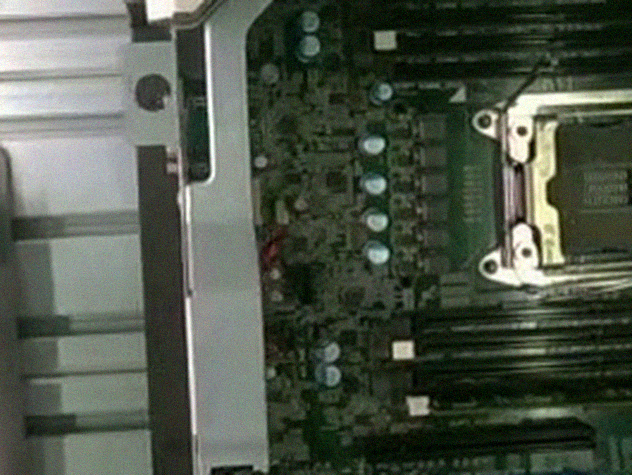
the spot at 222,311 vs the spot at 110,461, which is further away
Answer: the spot at 110,461
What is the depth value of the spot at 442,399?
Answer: 14.4 in
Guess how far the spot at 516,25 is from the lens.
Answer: 14.5 in
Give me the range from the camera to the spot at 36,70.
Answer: 14.4 in
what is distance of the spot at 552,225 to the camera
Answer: 14.6 in
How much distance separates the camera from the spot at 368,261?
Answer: 14.3 in
